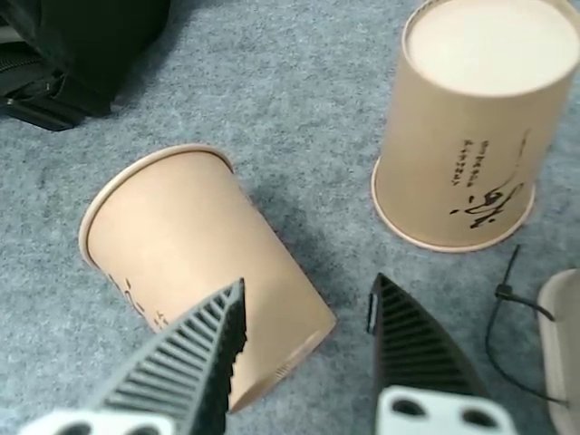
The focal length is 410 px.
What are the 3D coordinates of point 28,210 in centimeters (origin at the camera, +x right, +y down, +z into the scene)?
(-16.5, -0.5, 26.1)

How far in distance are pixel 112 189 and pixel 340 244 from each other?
0.109m

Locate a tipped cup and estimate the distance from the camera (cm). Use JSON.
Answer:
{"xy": [182, 236], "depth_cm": 15.0}

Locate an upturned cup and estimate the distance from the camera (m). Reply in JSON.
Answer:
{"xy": [471, 117], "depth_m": 0.128}

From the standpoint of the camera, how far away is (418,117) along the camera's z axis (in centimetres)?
14.2

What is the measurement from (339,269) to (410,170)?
6.2 cm

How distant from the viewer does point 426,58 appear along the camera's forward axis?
133mm

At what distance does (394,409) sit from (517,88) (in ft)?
0.323

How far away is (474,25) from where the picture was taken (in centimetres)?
13.5

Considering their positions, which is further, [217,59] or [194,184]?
[217,59]

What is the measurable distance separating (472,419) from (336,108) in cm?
20.5

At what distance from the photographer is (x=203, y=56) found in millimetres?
298

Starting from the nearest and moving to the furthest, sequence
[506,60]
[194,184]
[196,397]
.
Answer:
[196,397]
[506,60]
[194,184]

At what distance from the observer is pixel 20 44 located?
0.815 feet

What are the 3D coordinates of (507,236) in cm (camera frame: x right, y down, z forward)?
(10.1, 0.8, 18.9)

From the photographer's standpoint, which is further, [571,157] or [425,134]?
[571,157]

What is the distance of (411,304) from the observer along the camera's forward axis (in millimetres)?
106

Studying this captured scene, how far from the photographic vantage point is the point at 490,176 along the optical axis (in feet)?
0.491

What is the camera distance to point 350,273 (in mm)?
199
